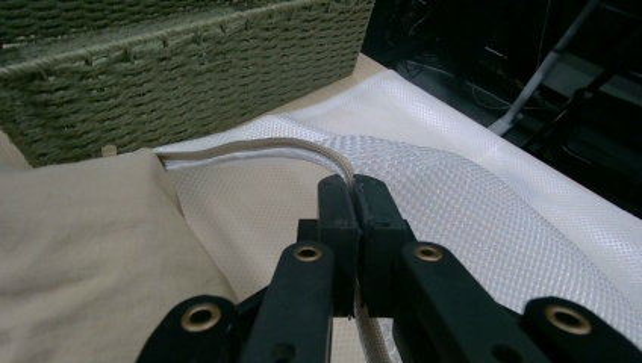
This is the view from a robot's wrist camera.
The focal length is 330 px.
Say how far the surface at (127,126) is from the surface at (526,244). Roughly is fine. Tell me briefly.
Around 361 mm, point to point.

Say how far the surface at (554,64) is from the surface at (556,230). Roughly is fine. Tell me briefly.
Around 1440 mm, point to point.

Say how far the surface at (359,259) is from the surface at (429,221). Roughly is fine. Tell me briefly.
Around 226 mm, point to point.

What's the distance to the surface at (554,64) from the camera position? Roughly is fine. Answer in a sentence.
The surface at (554,64) sits about 1398 mm away.

